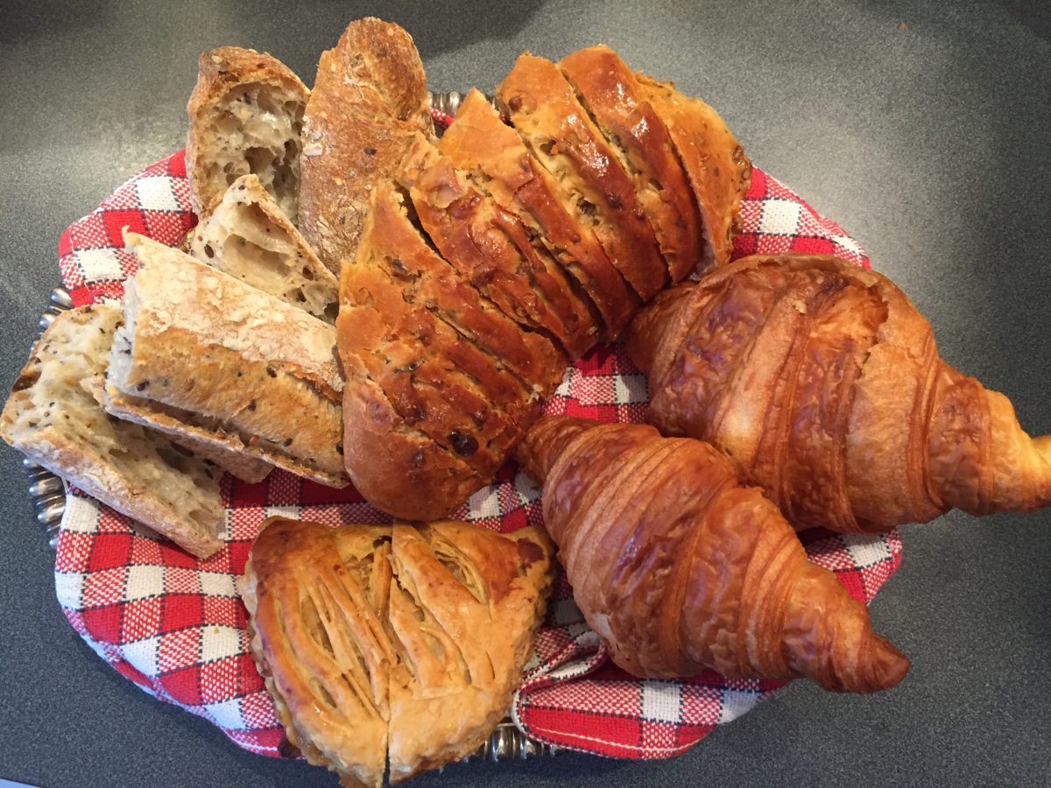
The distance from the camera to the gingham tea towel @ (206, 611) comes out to 40 cm.
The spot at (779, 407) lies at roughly 38 cm from the camera.
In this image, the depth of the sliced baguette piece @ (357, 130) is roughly 41 cm.
